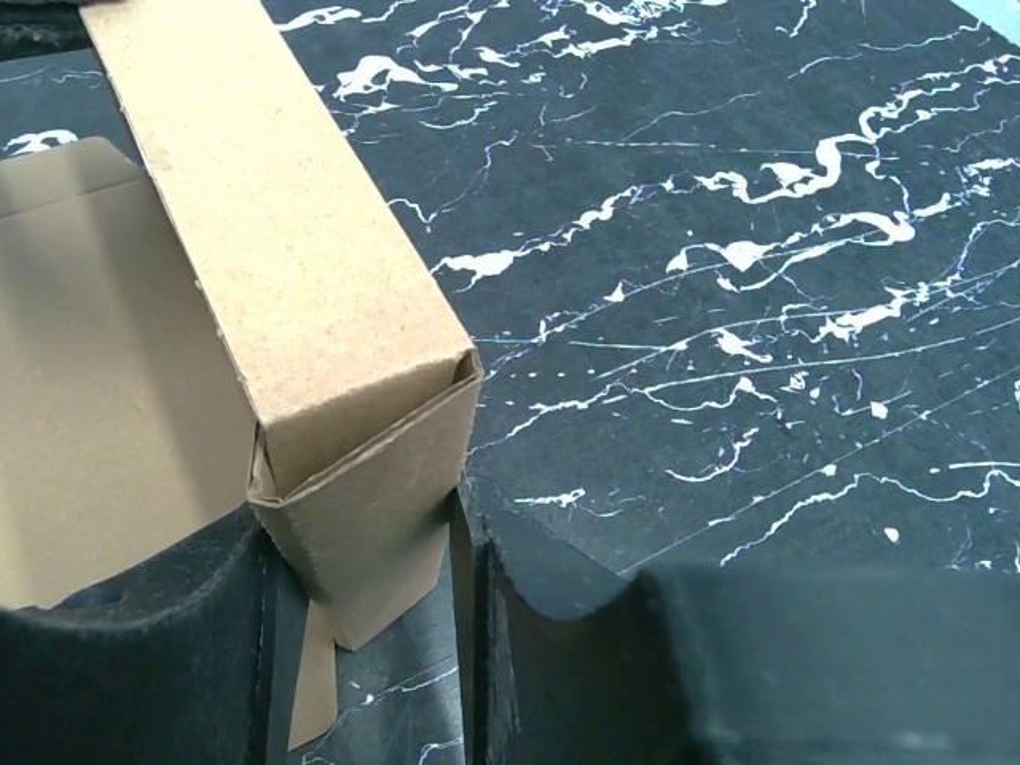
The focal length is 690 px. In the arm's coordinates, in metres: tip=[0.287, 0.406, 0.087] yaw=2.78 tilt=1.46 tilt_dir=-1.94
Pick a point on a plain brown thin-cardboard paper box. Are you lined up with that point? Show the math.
Plain brown thin-cardboard paper box: pixel (348, 343)
Where the gripper would land if lowered straight down: (380, 471)
Offset right in the image ≈ -0.005 m
Offset up in the image ≈ -0.013 m (as if seen from straight overhead; perspective puts the point's pixel above the landing spot)
Image right, in the arm's axes = (cos(yaw), sin(yaw)) = (cos(2.78), sin(2.78)) = (-0.935, 0.354)
Image up, in the arm's axes = (-sin(yaw), cos(yaw)) = (-0.354, -0.935)
Move = offset right · image right + offset up · image up = -0.005 · (-0.935, 0.354) + (-0.013) · (-0.354, -0.935) = (0.009, 0.010) m
Target = tip + move = (0.287, 0.406) + (0.009, 0.010) = (0.296, 0.416) m
Distance to move = √(0.009² + 0.010²) = 0.013 m
Lined up (within 0.02 m)? 0.013 < 0.02, so yes
